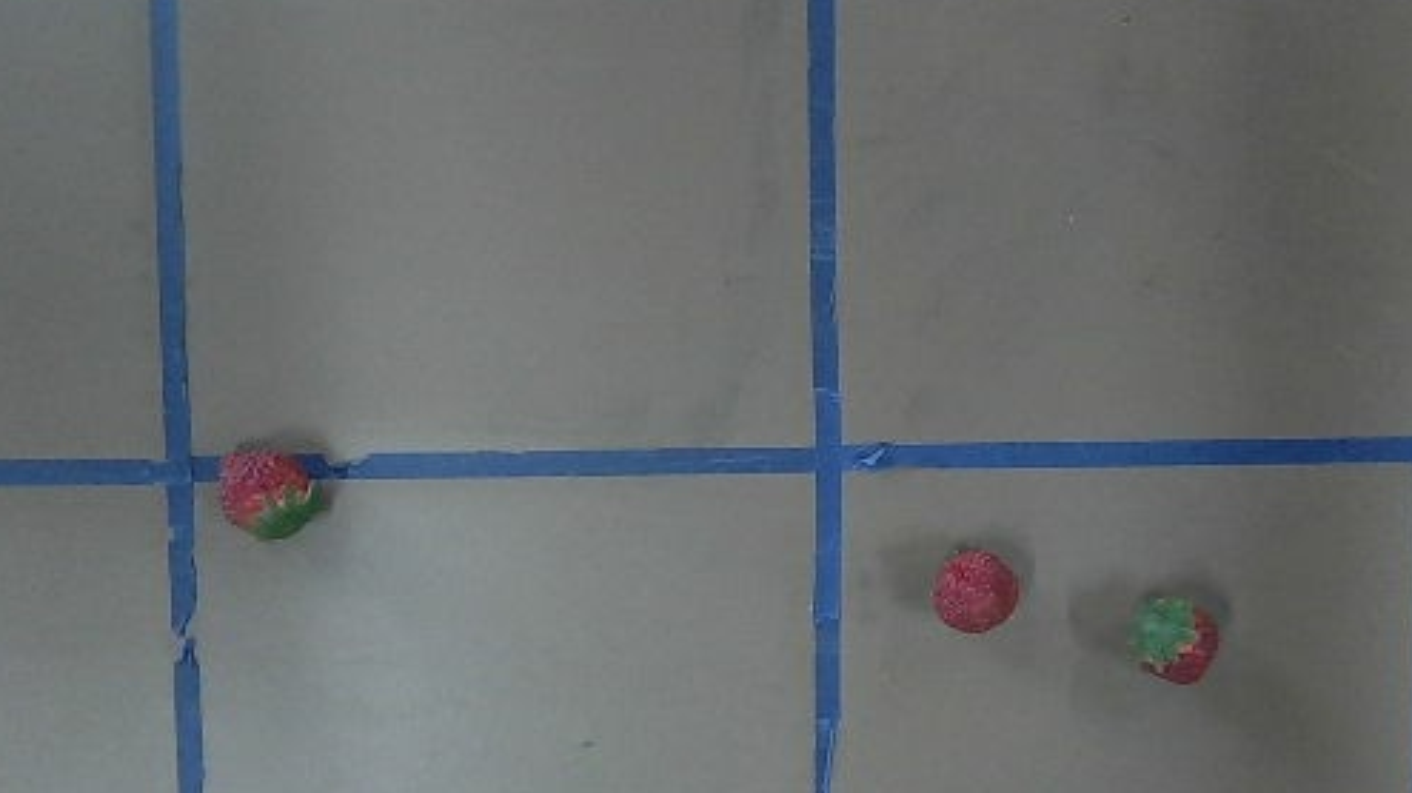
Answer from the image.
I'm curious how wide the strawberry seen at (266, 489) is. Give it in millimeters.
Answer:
37
